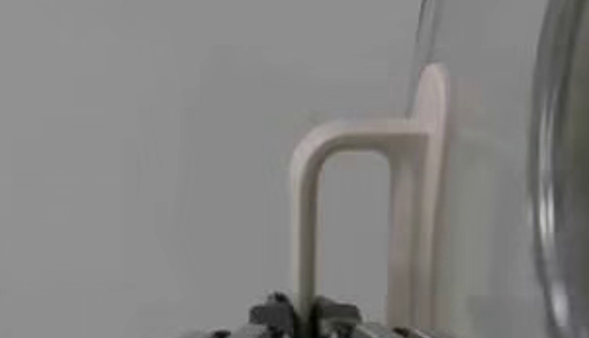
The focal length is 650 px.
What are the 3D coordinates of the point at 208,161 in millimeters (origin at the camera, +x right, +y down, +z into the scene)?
(-70, -6, 514)

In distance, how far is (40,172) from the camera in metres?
0.509

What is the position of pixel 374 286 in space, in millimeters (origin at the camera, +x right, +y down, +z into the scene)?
(65, 97, 536)

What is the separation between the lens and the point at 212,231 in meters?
0.524

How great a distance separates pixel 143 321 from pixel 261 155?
172 millimetres

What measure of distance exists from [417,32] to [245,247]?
0.718 ft

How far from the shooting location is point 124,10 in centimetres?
49.0

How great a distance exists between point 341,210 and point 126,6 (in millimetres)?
233

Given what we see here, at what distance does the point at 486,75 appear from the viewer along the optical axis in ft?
1.663

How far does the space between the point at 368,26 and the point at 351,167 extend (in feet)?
0.365

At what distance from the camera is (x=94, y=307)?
0.532 meters

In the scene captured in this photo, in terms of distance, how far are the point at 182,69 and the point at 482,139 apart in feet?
0.795

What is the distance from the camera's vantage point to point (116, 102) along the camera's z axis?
0.502 metres

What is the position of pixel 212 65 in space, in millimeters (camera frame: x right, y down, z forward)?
(-65, -81, 500)

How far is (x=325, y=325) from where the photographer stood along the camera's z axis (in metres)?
0.218

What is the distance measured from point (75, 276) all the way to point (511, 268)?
1.164 ft

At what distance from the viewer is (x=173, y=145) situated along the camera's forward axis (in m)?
0.510

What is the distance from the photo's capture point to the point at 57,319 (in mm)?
532
